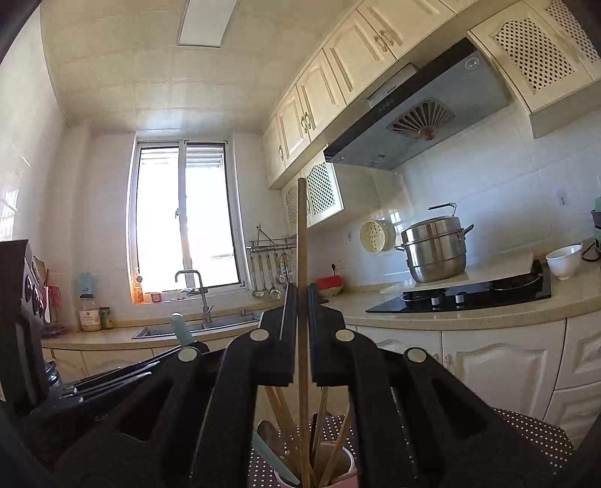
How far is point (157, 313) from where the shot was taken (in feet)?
4.34

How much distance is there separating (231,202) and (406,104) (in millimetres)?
1570

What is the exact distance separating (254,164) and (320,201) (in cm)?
82.7

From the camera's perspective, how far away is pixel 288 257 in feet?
6.36

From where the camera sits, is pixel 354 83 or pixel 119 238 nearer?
pixel 354 83

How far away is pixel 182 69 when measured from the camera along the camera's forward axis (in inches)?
43.26

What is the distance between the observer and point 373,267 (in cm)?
161.1

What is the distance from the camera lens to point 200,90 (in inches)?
53.56

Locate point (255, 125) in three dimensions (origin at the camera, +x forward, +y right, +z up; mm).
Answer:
(1991, -429, 995)

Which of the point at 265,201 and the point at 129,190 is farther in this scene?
the point at 265,201

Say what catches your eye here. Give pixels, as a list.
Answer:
- white bowl (564, 261)
- long wooden stick (301, 233)

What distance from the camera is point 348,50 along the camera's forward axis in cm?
96.3

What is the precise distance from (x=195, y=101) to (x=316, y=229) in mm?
1418

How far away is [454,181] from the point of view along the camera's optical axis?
3.292 feet

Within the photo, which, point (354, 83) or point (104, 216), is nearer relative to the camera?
point (354, 83)

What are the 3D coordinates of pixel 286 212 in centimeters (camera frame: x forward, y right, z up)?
(200.7, -13.4, 16.0)

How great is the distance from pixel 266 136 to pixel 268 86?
1.754 feet

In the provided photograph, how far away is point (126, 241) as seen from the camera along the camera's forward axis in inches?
52.37
